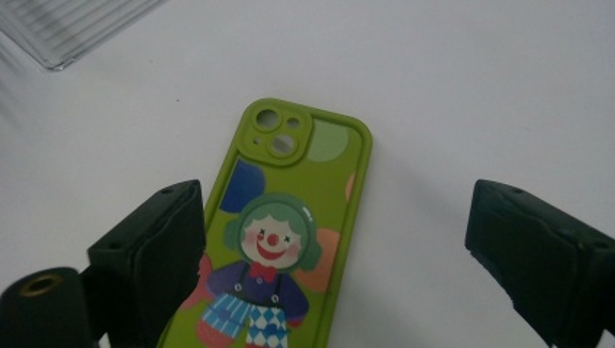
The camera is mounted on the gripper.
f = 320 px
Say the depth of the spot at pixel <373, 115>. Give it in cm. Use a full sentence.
The camera is separated from the spot at pixel <373, 115> by 19.9 centimeters.
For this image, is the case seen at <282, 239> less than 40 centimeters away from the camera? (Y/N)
Y.
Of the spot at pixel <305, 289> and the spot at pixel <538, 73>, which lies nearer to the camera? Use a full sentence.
Of the spot at pixel <538, 73> and the spot at pixel <305, 289>, the one nearer the lens is the spot at pixel <305, 289>.
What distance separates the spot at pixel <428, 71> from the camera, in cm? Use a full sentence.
The spot at pixel <428, 71> sits 21.2 centimeters from the camera.
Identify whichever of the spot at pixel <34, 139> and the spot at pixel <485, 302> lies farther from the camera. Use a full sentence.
Of the spot at pixel <34, 139> and the spot at pixel <485, 302>, the camera is farther from the spot at pixel <34, 139>.
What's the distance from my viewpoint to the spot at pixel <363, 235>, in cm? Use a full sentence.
From the lens, the spot at pixel <363, 235> is about 17.1 centimeters away.
